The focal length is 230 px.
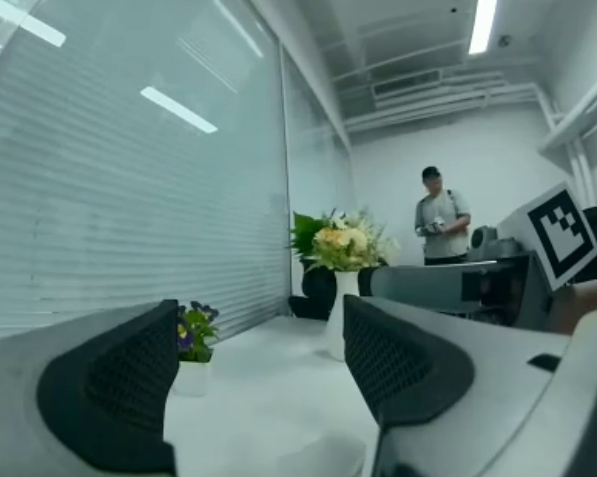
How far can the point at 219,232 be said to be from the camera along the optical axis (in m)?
0.65

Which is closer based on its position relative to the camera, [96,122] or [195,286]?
[96,122]

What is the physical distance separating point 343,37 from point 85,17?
2749 millimetres

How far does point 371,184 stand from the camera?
3135 mm

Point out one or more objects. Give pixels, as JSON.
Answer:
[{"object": "person", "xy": [438, 213]}]

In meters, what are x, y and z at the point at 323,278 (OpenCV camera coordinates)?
(0.083, 0.135, 0.805)

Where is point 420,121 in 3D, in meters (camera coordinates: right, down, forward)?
(1.805, -1.580, 2.930)

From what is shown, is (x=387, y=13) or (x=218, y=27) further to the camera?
(x=387, y=13)

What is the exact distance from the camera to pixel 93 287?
12.77 inches

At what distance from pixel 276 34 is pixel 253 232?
1.26m

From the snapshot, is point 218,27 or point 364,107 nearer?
point 218,27

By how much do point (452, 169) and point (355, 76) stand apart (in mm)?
1783

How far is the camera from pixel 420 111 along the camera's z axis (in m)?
2.61

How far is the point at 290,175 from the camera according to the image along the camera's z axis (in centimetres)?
111.8

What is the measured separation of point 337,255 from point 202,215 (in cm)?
35.8

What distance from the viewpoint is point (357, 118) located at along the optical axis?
9.435 ft

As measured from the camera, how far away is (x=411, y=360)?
0.208 ft

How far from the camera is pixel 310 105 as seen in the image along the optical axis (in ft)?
5.29
